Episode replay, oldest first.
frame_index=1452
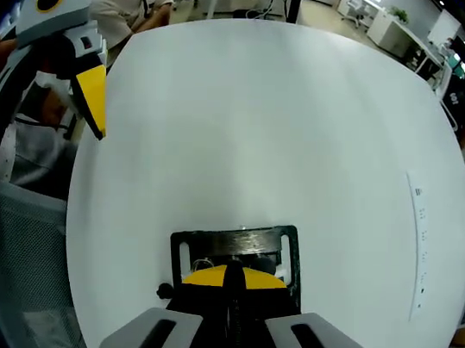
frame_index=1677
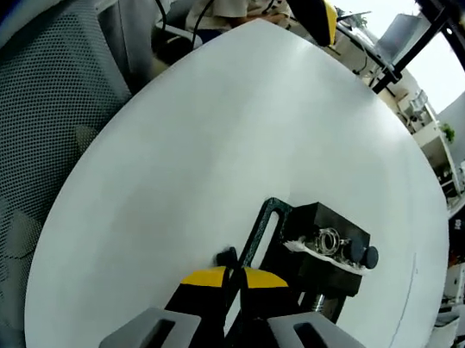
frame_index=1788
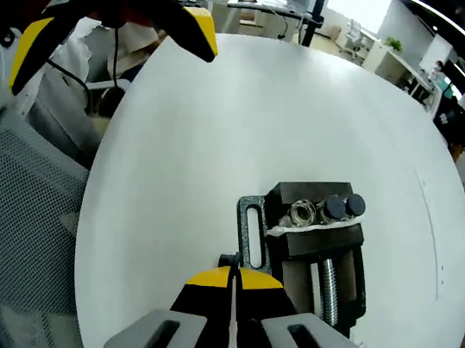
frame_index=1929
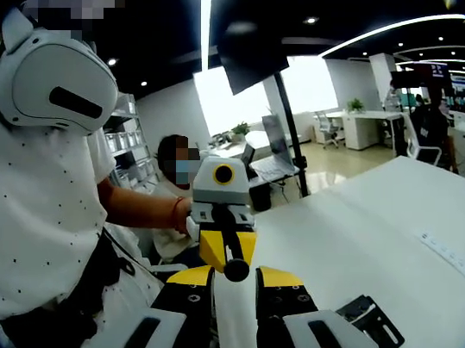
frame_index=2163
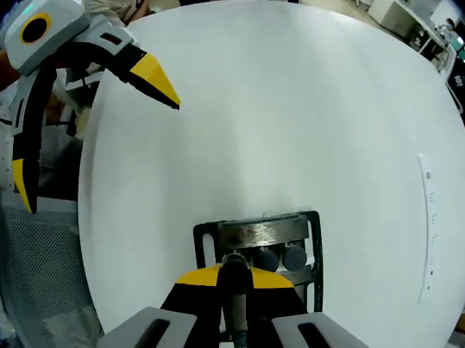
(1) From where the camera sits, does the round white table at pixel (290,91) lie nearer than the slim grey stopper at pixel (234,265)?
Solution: No.
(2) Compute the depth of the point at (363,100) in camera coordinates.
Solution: 22.1 cm.
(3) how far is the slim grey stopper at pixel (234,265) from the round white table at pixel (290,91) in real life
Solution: 22.0 cm.
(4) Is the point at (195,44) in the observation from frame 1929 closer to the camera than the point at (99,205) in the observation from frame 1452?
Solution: No.
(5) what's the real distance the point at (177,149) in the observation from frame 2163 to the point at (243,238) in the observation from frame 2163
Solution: 12.7 cm.
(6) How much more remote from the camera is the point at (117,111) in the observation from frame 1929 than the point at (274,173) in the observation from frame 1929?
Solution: 117.7 cm.
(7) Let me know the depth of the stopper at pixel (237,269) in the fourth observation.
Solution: 12.6 cm.
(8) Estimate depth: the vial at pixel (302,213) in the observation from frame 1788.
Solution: 13.2 cm.
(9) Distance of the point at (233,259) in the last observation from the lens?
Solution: 12.3 cm.
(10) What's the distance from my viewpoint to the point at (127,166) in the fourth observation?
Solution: 234.3 cm.
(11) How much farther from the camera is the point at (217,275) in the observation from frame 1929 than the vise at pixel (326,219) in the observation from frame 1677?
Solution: 31.6 cm.
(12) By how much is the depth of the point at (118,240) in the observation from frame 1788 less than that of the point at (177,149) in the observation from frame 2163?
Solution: 5.8 cm.
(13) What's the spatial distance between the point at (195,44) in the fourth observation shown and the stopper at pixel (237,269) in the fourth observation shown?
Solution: 355.0 cm.
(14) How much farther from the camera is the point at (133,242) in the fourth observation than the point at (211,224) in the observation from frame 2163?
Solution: 61.4 cm.
